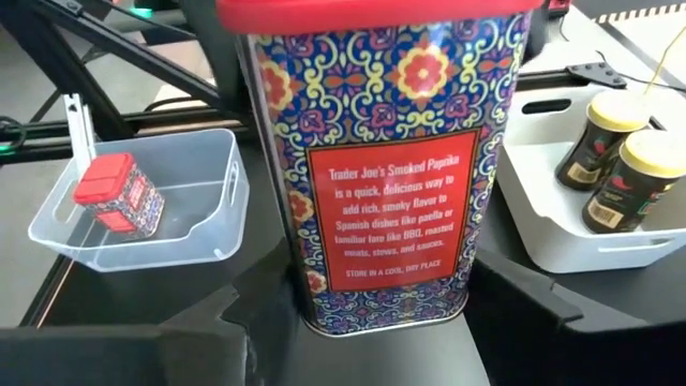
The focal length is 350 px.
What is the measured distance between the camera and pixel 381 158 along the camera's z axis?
0.064 metres

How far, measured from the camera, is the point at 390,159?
0.064 meters

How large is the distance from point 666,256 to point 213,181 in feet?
1.750

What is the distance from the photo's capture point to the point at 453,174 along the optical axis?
68mm

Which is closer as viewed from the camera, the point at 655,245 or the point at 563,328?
the point at 563,328

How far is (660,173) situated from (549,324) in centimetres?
31.8

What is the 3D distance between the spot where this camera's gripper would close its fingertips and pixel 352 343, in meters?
0.252

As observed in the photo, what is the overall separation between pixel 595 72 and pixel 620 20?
7.930ft

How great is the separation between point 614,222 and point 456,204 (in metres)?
0.366

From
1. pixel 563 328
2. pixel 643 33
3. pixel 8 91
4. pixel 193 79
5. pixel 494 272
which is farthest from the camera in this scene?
pixel 8 91

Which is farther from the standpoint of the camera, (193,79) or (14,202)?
(14,202)

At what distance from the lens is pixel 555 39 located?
2.154 meters

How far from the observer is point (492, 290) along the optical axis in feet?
0.271

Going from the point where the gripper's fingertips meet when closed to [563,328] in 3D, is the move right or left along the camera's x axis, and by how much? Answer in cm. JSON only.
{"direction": "right", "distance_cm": 2.7}

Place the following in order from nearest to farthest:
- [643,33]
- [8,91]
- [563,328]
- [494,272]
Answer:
1. [563,328]
2. [494,272]
3. [643,33]
4. [8,91]

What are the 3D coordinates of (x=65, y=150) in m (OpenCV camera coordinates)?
(-0.456, -0.073, 0.555)

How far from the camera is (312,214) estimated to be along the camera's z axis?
71mm

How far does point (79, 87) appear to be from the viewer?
0.444 m

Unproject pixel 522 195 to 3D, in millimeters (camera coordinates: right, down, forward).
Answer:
(184, -1, 367)

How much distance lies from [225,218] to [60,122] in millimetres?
439

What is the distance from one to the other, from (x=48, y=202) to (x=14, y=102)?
8.904ft

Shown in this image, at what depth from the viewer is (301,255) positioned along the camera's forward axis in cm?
8.0

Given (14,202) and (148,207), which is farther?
(14,202)

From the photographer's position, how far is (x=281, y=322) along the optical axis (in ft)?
0.271

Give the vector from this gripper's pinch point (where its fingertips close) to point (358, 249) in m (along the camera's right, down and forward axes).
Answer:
(-0.008, -0.007, -0.033)

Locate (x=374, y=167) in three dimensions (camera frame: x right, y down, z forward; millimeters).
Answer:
(5, -5, 65)

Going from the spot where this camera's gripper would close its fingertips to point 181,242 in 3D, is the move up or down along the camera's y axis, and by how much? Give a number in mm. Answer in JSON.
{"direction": "down", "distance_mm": 31}
